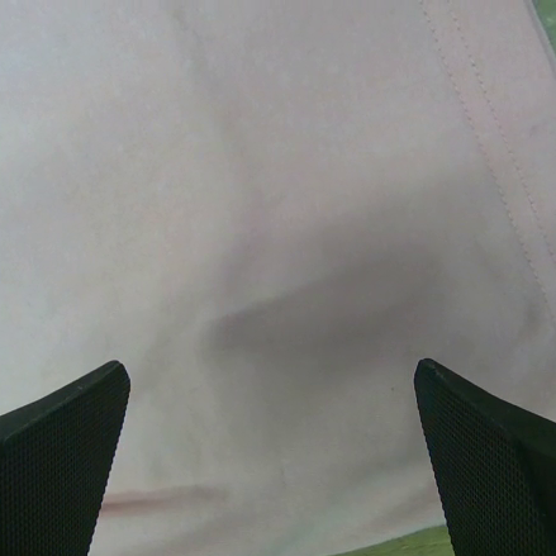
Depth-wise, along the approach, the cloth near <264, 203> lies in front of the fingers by 55 millimeters.
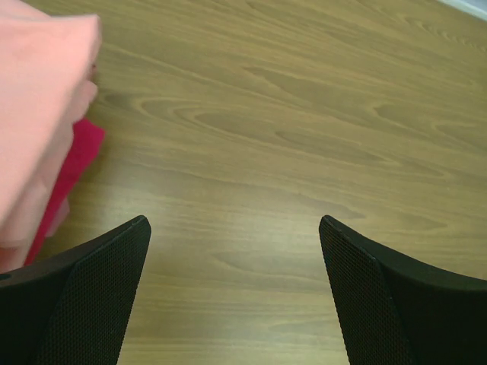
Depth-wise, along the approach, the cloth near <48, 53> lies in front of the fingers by 115 millimeters.
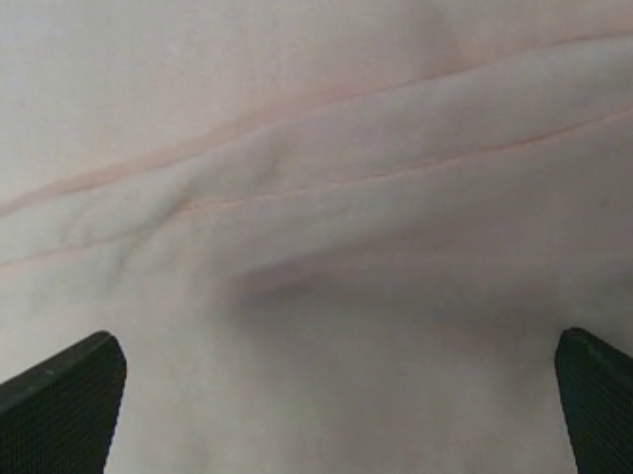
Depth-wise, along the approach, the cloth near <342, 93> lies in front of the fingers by 40 millimeters.
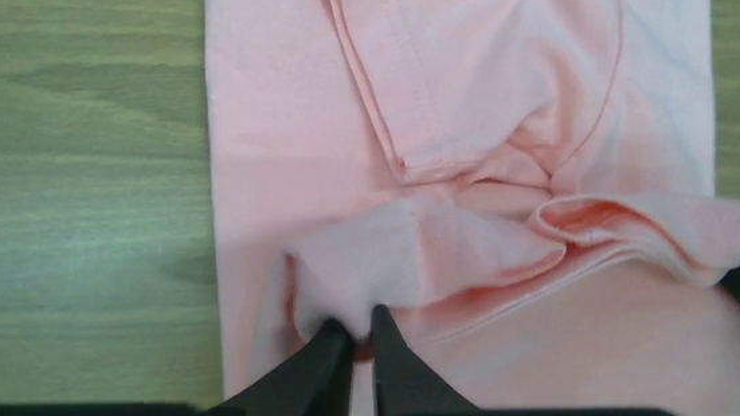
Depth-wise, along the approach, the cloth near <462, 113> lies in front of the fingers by 106 millimeters.
